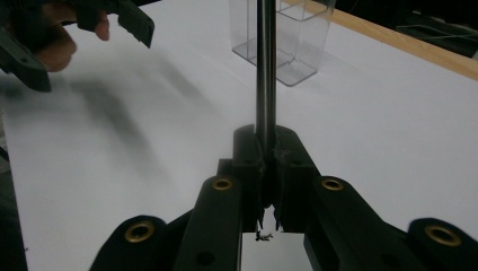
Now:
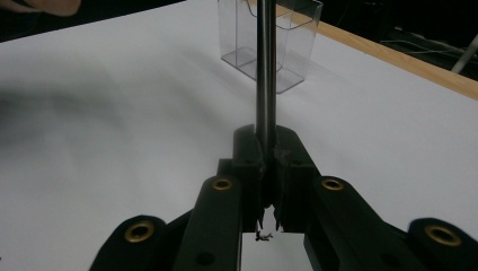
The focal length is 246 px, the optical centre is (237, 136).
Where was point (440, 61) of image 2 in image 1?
[460, 46]
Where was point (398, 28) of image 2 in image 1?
[416, 12]
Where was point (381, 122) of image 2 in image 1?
[397, 115]
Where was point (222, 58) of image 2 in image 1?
[233, 50]
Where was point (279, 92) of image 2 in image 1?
[291, 84]
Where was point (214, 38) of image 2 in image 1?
[225, 29]
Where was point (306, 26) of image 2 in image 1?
[320, 16]
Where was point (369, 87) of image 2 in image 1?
[384, 78]
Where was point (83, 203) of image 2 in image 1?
[101, 197]
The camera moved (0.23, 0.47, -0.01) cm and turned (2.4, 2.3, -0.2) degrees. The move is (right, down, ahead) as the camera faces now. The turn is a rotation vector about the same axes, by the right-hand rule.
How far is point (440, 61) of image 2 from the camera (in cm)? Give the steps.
Match in image 1: (460, 46)
Lens distortion: small
Corrected for the turn = (460, 46) rotated by (-2.4, -2.3, 0.2) degrees = (440, 61)
Disparity in x = 440 − 440 = 0 px, too small to triangulate
Estimated depth ≈ 156.4 cm
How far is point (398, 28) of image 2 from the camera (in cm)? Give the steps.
Match in image 1: (416, 12)
Lens distortion: small
Corrected for the turn = (416, 12) rotated by (-2.4, -2.3, 0.2) degrees = (398, 28)
Disparity in x = 398 − 398 = 0 px, too small to triangulate
Estimated depth ≈ 190.7 cm
